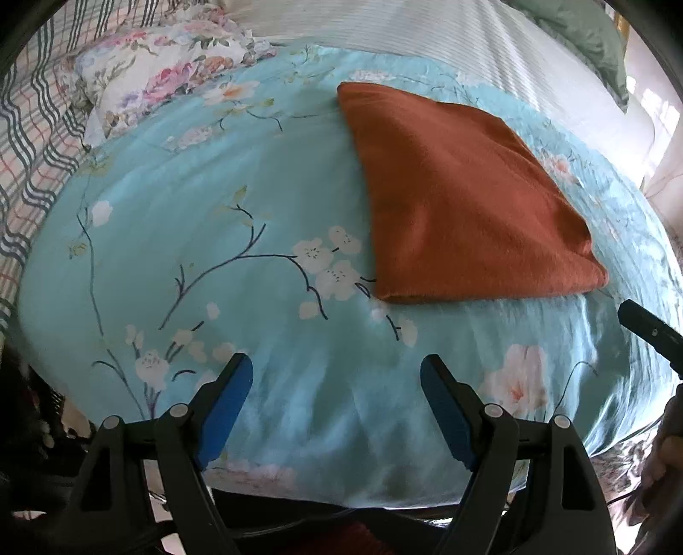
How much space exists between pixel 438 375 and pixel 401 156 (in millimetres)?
152

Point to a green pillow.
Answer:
(588,38)

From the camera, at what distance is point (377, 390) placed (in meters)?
0.13

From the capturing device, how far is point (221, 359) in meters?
0.13

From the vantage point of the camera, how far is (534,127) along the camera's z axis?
0.36 metres

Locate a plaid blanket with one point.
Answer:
[33,141]

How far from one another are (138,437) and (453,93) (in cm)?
59.1

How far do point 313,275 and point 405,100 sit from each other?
0.25 metres

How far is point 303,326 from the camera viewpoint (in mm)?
140

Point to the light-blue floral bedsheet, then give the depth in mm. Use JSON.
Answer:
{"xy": [213, 179], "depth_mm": 199}

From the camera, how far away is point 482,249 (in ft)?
0.48

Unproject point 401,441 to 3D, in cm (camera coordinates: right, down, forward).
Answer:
(3.3, 7.9, 11.8)

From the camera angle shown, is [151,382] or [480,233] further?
[480,233]

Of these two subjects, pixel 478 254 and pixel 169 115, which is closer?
pixel 478 254

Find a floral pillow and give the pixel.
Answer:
(162, 72)

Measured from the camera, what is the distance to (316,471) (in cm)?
11.5

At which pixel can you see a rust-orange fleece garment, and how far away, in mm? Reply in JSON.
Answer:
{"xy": [461, 200], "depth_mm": 156}

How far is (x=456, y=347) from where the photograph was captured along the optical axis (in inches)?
5.47

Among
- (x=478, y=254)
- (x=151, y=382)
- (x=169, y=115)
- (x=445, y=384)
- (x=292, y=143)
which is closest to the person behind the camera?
(x=445, y=384)

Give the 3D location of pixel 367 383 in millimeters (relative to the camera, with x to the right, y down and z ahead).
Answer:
(15, 48, 128)

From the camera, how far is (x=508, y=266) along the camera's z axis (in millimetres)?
145

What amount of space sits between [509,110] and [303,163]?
1.681ft
